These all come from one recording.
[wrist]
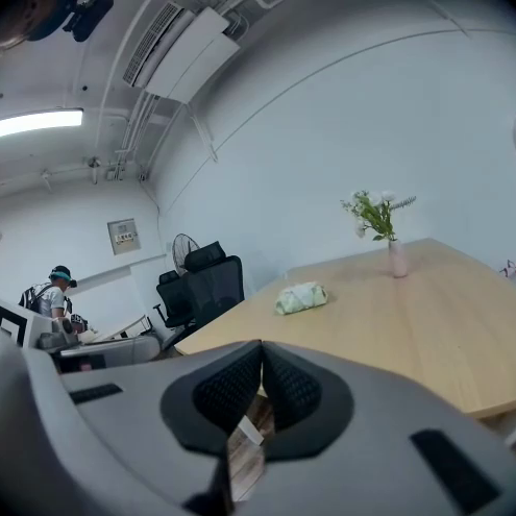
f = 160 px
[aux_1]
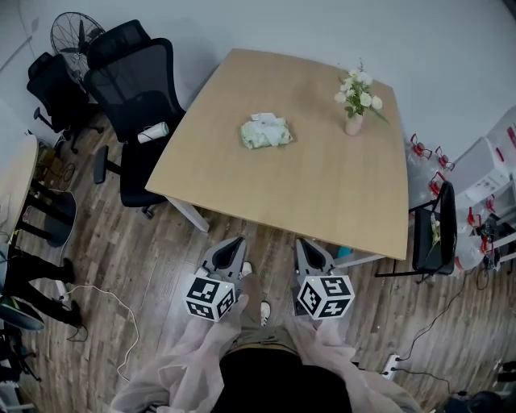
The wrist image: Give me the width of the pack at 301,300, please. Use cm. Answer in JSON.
{"value_cm": 8.2}
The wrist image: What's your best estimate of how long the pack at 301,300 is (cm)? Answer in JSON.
{"value_cm": 16.2}
